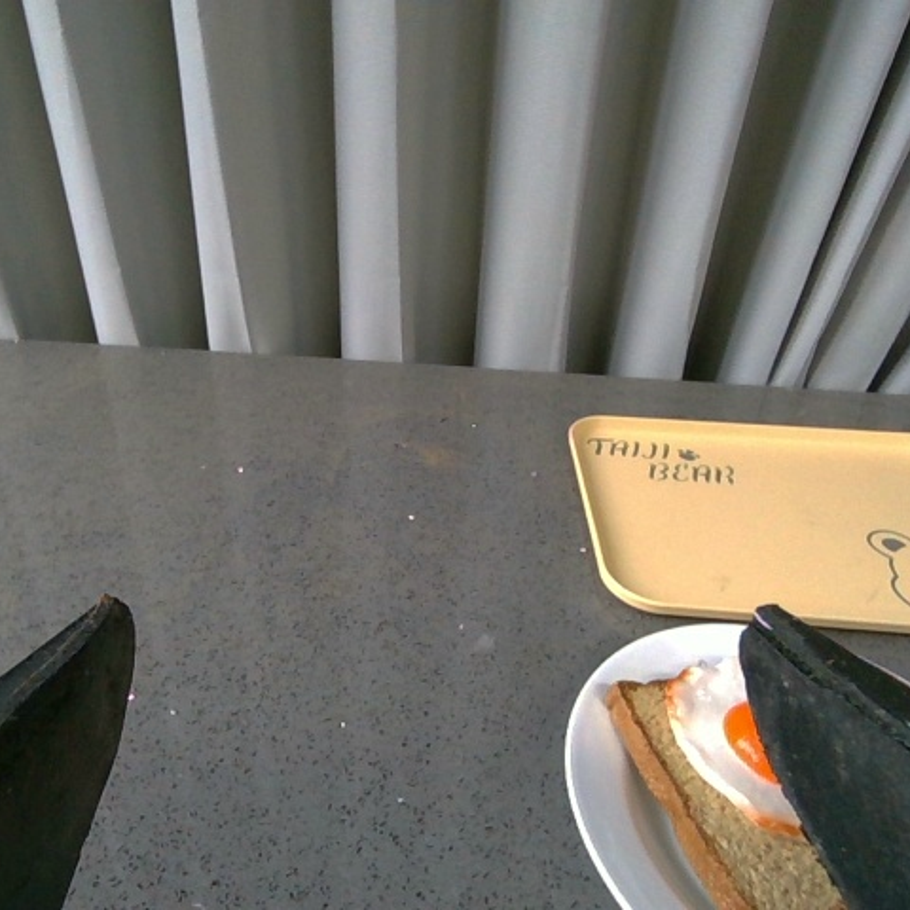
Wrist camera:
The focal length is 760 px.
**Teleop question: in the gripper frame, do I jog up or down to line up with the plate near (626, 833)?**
down

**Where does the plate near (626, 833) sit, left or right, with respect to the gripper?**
right

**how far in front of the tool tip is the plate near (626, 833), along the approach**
4.4 in

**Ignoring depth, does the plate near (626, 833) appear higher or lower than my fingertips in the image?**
lower

